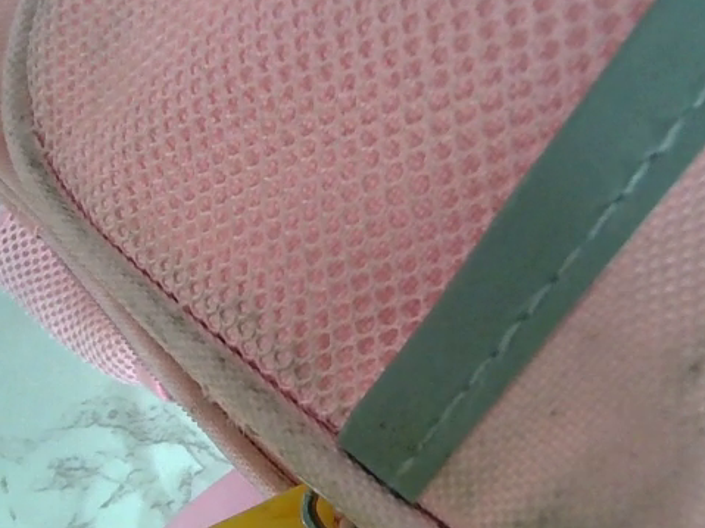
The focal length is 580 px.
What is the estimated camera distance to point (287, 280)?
0.070 m

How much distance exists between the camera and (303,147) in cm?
7.1

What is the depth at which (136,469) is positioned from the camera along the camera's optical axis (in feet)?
0.794

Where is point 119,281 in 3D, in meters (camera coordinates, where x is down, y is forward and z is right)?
(0.002, 0.075, -0.030)

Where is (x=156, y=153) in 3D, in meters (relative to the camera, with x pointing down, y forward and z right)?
(-0.015, 0.079, -0.026)

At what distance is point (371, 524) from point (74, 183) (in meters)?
0.061

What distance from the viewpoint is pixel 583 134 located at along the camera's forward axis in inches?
2.28

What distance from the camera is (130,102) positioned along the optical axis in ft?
0.266

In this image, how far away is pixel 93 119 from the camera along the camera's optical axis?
0.271 ft

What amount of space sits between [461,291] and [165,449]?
0.693 feet

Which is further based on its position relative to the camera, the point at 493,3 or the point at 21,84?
the point at 21,84

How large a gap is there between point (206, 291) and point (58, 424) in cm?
23.5

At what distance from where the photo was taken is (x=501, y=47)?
0.063 meters

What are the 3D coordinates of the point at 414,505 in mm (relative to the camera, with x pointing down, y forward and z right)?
(26, 61, 7)

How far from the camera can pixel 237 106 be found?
7.5cm

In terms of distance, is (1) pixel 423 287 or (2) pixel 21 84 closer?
(1) pixel 423 287

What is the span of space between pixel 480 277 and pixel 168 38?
2.10 inches

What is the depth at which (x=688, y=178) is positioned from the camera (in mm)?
56

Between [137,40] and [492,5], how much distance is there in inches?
1.91
